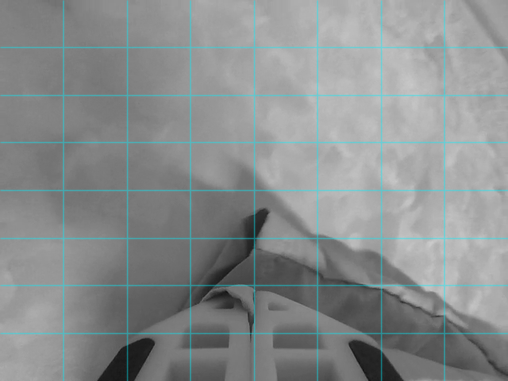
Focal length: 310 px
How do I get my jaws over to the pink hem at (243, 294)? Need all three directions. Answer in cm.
0.2 left, then 0.9 up, then 0.5 back
